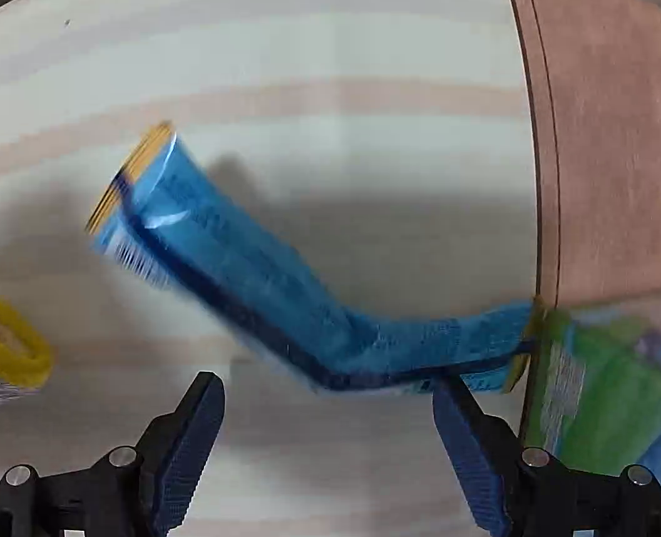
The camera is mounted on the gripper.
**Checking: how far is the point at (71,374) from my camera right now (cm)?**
~11.9cm

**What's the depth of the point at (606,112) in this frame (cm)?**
~11.9cm

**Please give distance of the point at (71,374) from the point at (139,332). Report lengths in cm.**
~3.9cm

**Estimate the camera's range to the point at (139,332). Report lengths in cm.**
~11.8cm

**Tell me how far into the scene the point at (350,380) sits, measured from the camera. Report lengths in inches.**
~4.7in

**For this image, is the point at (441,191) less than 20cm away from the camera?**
Yep

